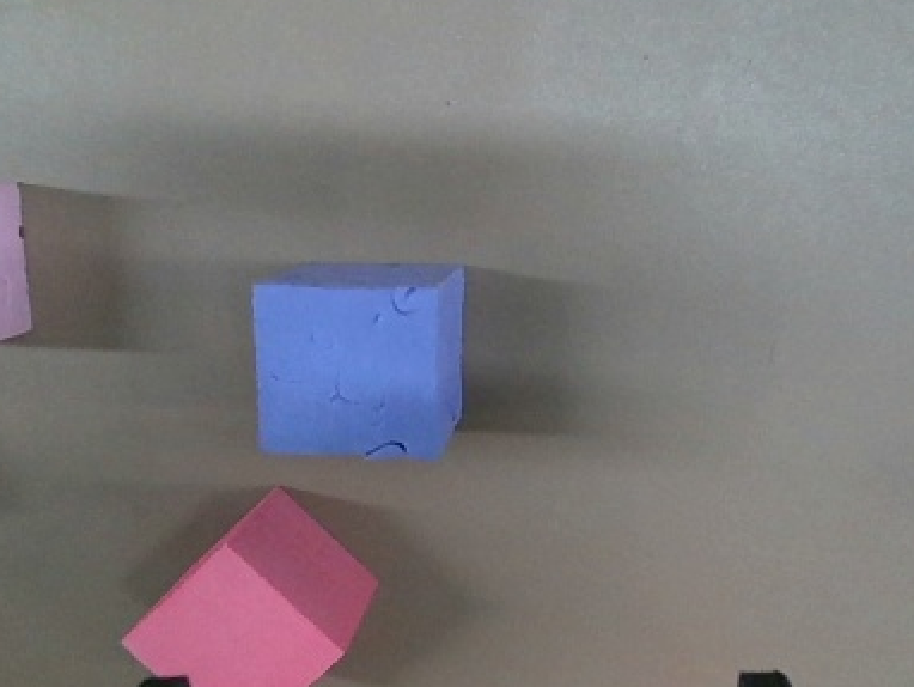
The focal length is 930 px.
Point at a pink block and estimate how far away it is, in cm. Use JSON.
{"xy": [266, 611], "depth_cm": 32.9}
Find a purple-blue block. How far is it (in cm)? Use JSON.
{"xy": [357, 336], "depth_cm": 30.6}
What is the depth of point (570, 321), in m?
0.360
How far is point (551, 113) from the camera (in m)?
0.343
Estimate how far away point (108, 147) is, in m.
0.355
